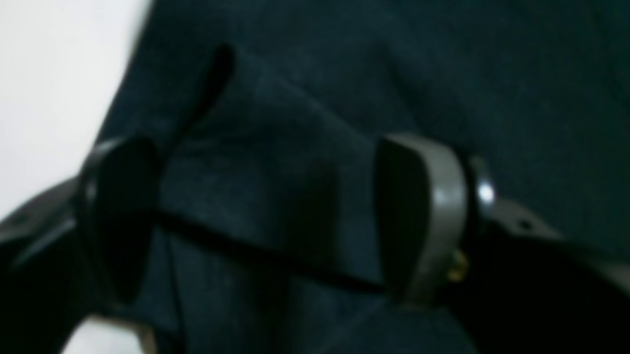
Give the depth of the surface at (241,172) relative to the camera. Answer in inches. Just the number.
Answer: 5.7
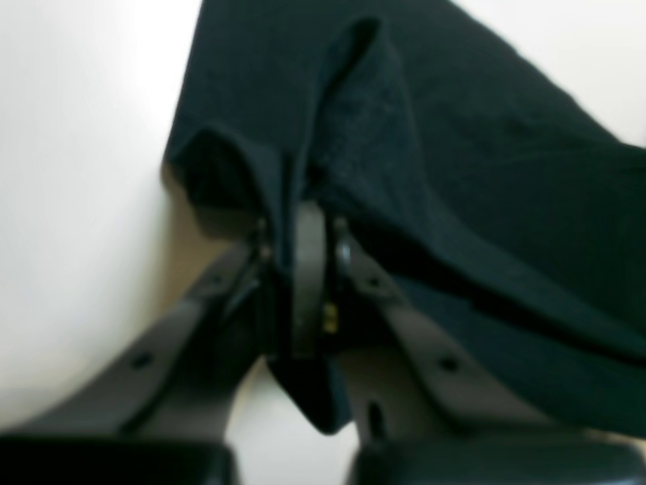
Give the depth of the surface at (328,457) relative to the camera. Answer in inches. Just the number.
Answer: 10.4
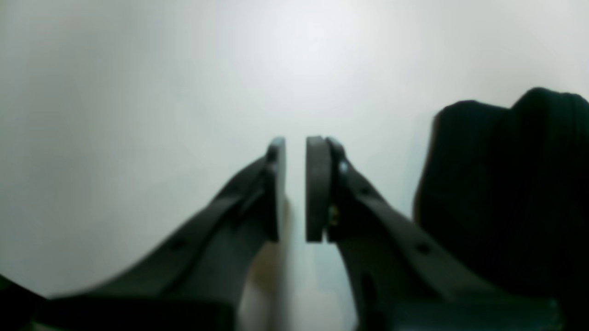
Give the depth of the surface at (66,139) relative to the camera. Answer in inches. Just the number.
Answer: 5.5
